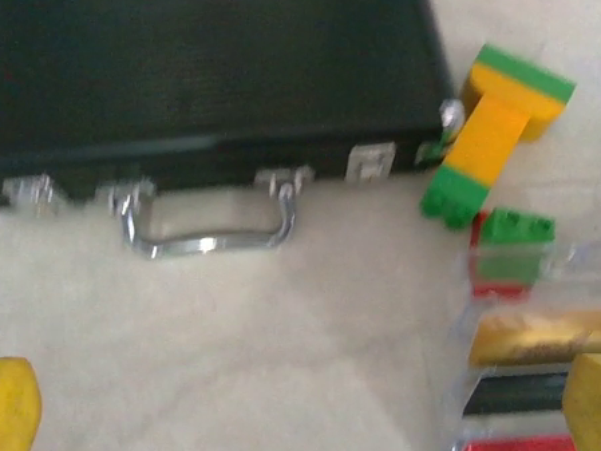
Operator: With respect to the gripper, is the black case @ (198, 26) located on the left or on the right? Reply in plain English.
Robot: Relative to my fingers, the black case @ (198, 26) is on my left.
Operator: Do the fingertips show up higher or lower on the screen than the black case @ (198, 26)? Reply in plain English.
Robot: The fingertips are lower in the photo.
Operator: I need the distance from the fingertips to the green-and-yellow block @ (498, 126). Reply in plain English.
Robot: The green-and-yellow block @ (498, 126) sits 10.6 inches from the gripper's fingertips.
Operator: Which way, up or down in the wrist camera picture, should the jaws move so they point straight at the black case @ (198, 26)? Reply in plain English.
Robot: Per the wrist feed, pointing the jaws at the black case @ (198, 26) needs a move up.
